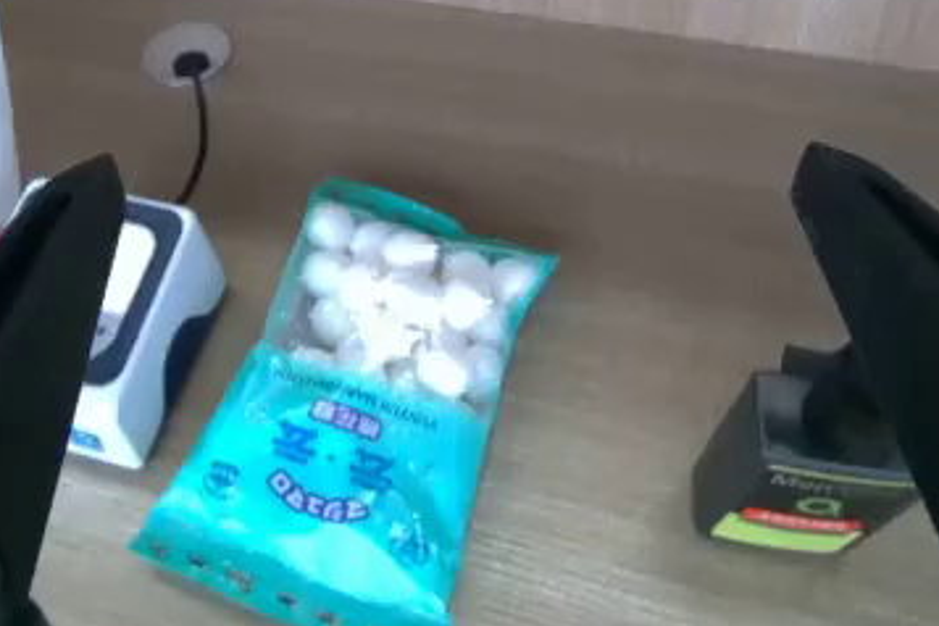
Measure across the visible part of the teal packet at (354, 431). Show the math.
Real span ~ 20.8 cm
Endpoints: (280, 620), (440, 213)
Span in the image = sqrt((440 - 280)**2 + (620 - 213)**2) = 437 px
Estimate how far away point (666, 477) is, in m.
0.396
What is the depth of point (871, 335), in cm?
10.2
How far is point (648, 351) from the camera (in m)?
0.437
